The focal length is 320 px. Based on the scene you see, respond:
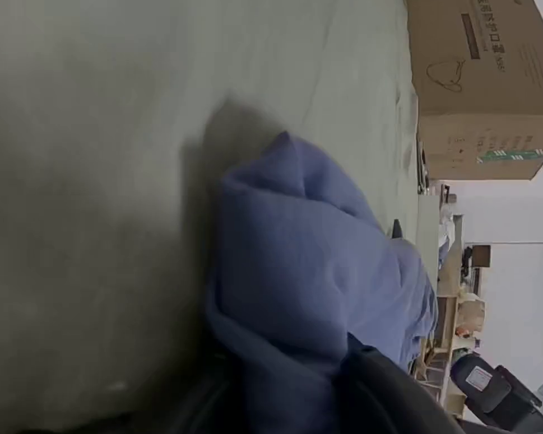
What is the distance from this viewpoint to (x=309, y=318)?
3.03 inches

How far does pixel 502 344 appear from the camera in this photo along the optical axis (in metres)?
2.150

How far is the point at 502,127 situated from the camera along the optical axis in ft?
2.434

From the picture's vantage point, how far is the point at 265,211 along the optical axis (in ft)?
0.255

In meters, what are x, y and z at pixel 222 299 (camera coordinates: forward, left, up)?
(0.083, 0.013, -0.022)

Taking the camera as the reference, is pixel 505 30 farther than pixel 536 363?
No

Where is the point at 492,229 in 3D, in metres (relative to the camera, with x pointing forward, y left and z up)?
(2.360, -1.934, -0.141)

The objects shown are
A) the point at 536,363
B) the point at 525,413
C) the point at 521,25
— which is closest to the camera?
the point at 525,413

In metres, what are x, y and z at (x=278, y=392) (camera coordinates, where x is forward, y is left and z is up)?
(0.073, -0.001, -0.045)

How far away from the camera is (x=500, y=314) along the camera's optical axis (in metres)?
2.218

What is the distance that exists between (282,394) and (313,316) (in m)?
0.022

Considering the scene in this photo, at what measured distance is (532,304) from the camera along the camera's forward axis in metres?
2.093

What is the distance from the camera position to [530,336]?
6.700 feet

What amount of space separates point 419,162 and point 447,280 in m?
0.944

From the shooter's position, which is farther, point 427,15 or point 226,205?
point 427,15

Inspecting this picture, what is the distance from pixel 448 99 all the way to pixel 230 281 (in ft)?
3.026

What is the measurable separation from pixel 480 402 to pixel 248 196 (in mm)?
301

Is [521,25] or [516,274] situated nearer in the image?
[521,25]

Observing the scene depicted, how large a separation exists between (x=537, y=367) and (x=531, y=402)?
2968 mm

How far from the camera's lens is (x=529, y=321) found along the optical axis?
207.5 centimetres

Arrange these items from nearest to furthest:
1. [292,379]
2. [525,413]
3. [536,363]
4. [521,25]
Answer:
[292,379]
[525,413]
[521,25]
[536,363]

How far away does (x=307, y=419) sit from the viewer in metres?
0.073
